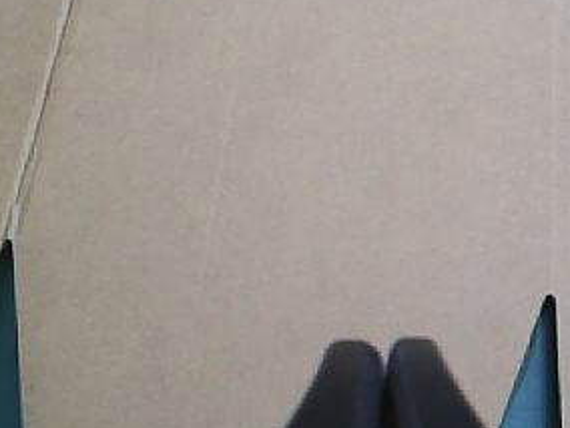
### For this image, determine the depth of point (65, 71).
36.9 centimetres

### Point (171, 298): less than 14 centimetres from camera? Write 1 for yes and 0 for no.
0

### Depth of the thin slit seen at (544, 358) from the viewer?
32.8 centimetres

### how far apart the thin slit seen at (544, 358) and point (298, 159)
10.9 centimetres

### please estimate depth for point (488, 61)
36.5 centimetres

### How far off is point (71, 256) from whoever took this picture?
34.5 centimetres

